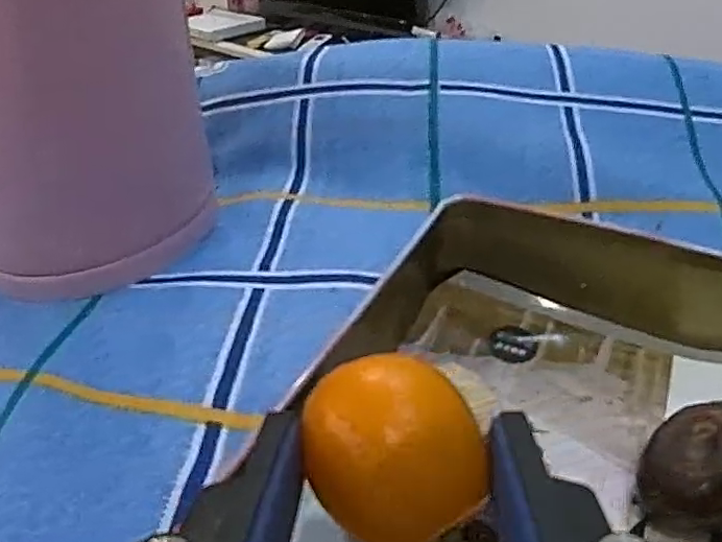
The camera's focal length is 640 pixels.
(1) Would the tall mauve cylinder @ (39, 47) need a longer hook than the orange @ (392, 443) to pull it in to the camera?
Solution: yes
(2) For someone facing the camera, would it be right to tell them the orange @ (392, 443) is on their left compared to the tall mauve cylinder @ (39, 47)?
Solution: yes
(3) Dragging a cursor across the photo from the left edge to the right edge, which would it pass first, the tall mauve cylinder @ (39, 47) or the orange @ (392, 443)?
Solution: the tall mauve cylinder
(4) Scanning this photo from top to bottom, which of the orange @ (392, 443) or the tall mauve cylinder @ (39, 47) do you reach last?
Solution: the orange
